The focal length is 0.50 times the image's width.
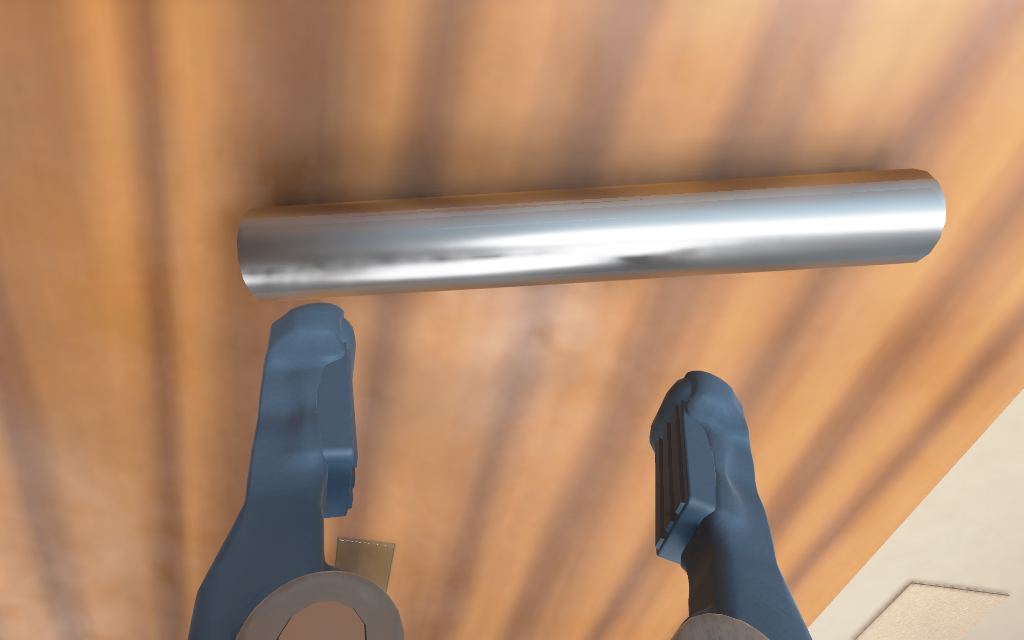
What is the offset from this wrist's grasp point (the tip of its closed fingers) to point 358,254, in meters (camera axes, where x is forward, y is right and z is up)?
(0.011, -0.039, 0.030)

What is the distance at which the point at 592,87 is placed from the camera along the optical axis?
13.9 cm

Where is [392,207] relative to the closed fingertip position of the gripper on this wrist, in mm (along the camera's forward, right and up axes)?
(15, -31, 42)

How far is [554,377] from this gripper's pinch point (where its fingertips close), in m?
0.067

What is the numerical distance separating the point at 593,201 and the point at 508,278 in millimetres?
30

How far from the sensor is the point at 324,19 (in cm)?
12.9

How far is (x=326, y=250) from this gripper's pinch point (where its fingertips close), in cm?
5.7

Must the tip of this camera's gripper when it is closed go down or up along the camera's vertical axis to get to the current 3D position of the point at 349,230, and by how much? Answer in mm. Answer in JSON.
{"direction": "up", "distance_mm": 36}

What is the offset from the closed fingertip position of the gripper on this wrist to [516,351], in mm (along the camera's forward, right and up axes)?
(59, 2, 2)

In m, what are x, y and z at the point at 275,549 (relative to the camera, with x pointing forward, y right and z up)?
(0.066, -0.030, -0.029)

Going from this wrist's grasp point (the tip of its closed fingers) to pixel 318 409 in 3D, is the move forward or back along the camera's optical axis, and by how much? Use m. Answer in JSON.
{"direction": "back", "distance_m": 0.035}

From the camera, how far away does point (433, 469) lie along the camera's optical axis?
0.208m

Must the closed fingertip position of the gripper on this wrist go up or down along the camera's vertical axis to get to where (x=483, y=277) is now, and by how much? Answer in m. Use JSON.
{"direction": "up", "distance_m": 0.024}

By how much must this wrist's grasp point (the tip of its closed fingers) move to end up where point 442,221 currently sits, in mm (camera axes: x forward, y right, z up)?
(12, -18, 38)

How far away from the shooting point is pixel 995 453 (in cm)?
131.8

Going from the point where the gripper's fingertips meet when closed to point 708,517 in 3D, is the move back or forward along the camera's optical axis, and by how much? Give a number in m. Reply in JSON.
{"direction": "back", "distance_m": 0.032}

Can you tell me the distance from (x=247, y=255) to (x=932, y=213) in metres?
0.174

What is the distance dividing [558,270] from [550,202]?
1.8 centimetres

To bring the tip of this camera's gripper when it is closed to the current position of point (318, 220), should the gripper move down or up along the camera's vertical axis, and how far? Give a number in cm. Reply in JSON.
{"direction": "up", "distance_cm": 3.9}

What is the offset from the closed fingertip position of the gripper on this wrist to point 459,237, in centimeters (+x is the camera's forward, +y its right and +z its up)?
(1.1, -1.3, 3.4)
